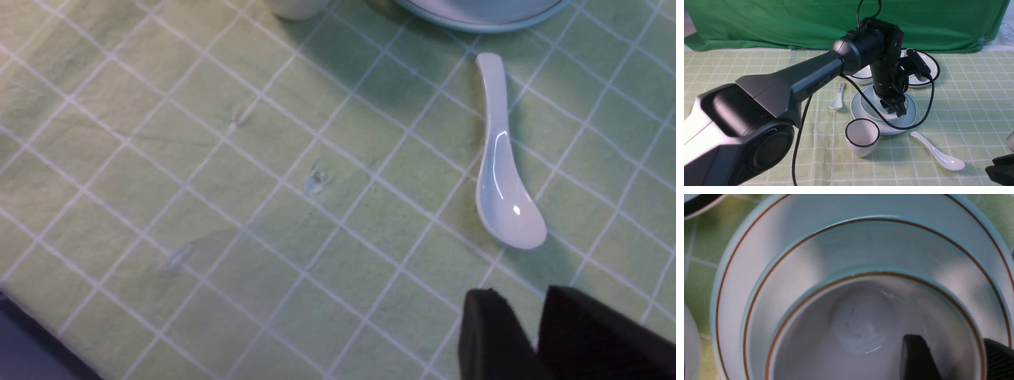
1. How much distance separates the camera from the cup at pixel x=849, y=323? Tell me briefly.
About 0.160 m.
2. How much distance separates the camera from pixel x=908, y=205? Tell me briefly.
About 0.150 m.
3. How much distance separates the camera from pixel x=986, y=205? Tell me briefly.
About 0.158 m.
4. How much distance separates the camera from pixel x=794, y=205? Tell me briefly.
About 0.152 m.
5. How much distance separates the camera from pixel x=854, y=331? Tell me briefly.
About 0.160 m.
